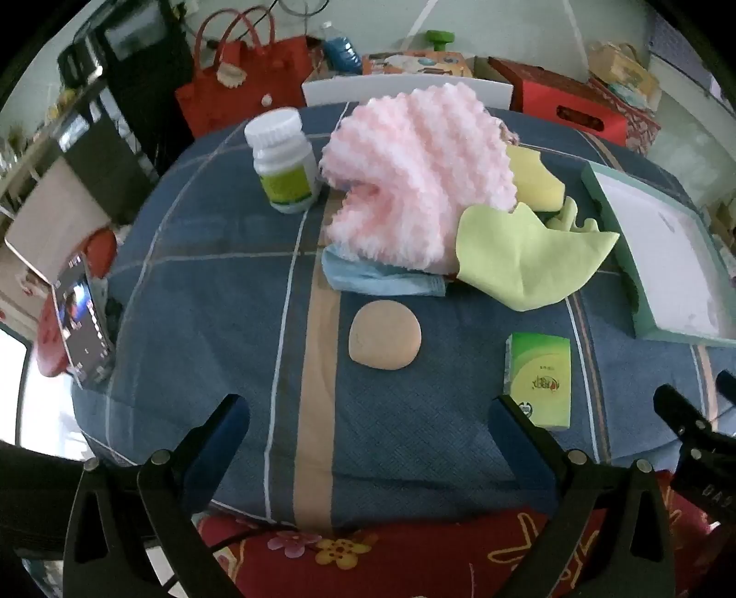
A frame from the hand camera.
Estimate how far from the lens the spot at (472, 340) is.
around 26.6 centimeters

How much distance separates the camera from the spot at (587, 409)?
around 21.6 centimeters

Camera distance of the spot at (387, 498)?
around 20.7 centimeters

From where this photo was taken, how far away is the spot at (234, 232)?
around 36.3 centimeters

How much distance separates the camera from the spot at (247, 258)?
around 33.8 centimeters

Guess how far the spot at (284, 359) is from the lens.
around 27.4 centimeters

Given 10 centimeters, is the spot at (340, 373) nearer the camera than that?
no

